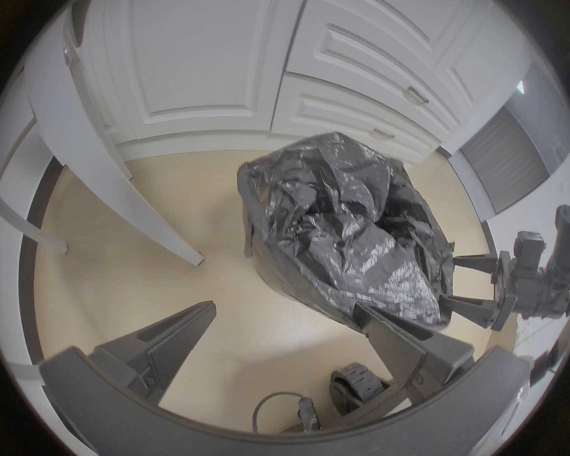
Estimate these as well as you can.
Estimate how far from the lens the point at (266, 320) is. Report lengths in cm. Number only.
29.9
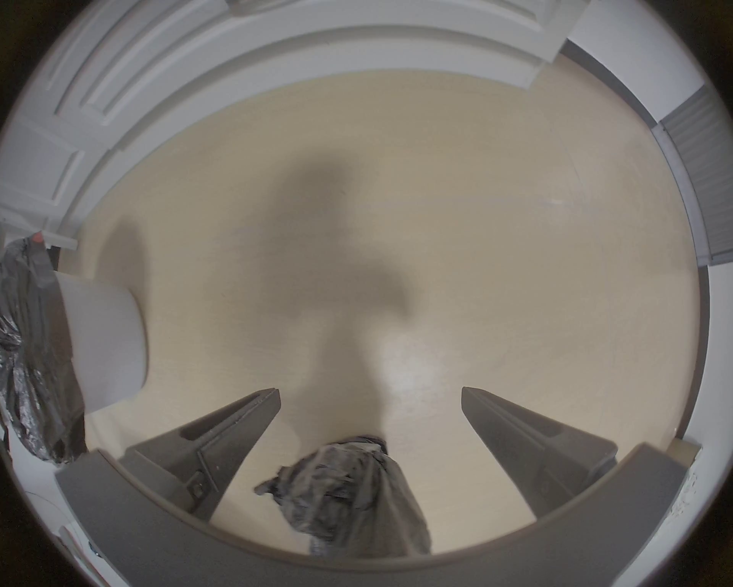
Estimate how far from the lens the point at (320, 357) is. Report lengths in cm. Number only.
17.6
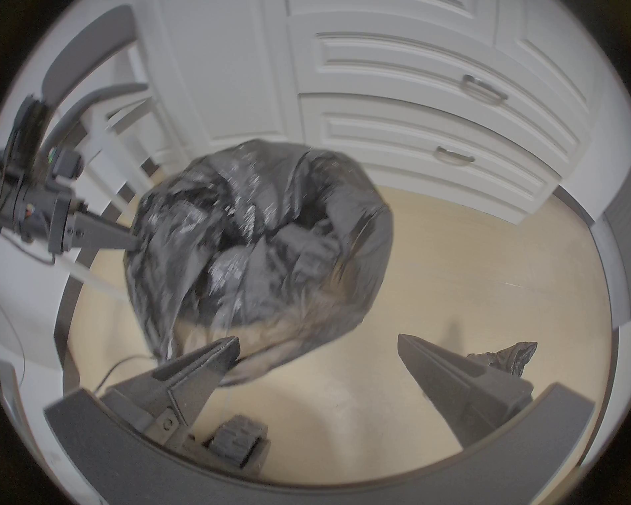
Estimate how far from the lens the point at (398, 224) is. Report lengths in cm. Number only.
42.9
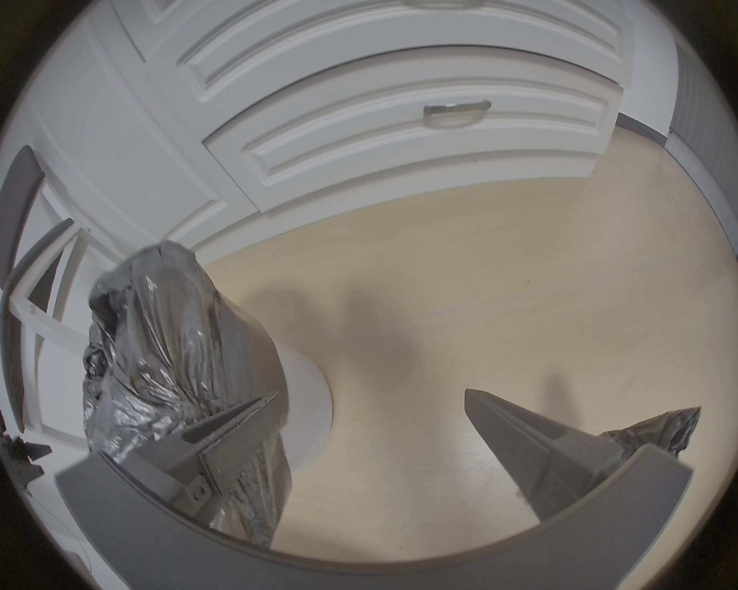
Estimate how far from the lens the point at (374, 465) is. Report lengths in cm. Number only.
20.5
